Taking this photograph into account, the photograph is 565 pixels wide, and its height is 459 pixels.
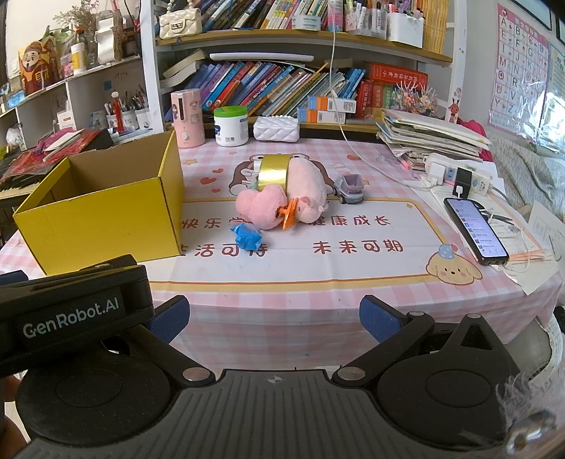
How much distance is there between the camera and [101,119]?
2.830 ft

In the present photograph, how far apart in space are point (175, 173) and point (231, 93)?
49.6cm

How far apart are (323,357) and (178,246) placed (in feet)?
0.82

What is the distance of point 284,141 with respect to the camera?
2.312 feet

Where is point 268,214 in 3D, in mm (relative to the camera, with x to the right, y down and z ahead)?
(-6, -27, 370)

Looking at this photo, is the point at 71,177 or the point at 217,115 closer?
the point at 71,177

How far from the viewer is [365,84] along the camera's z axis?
28.54 inches

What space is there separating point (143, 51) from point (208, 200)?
569 mm

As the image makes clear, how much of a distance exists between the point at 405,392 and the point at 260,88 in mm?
871

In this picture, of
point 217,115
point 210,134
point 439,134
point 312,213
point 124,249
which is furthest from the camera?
point 210,134

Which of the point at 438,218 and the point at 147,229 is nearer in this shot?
the point at 147,229

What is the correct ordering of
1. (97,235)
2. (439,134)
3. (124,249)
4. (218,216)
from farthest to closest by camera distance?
(439,134)
(218,216)
(124,249)
(97,235)

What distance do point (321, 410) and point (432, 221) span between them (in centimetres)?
47.3

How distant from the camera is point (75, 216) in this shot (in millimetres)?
269

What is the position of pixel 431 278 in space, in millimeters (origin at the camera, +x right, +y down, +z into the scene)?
(220, 62, 314)

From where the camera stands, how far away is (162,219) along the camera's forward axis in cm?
31.3

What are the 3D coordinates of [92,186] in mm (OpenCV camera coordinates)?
(-376, -98, 450)

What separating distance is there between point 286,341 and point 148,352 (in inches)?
10.80

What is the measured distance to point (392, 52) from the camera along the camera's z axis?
0.67m

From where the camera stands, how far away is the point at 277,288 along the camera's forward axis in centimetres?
31.2

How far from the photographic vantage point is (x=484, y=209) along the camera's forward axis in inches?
16.52

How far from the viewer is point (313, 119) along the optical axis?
75.7 centimetres

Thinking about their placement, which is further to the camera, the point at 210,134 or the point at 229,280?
the point at 210,134
